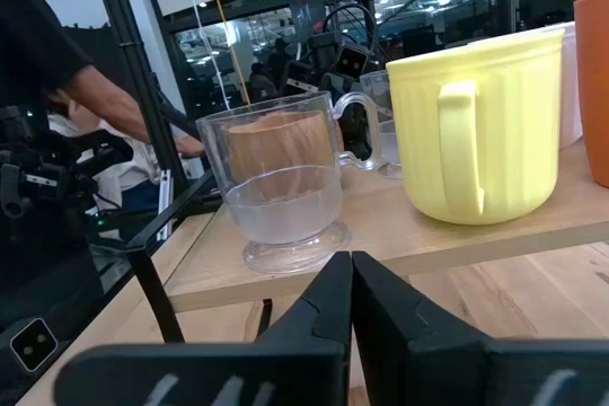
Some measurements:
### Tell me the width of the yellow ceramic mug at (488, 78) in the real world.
81 mm

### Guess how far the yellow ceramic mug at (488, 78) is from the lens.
160 mm.

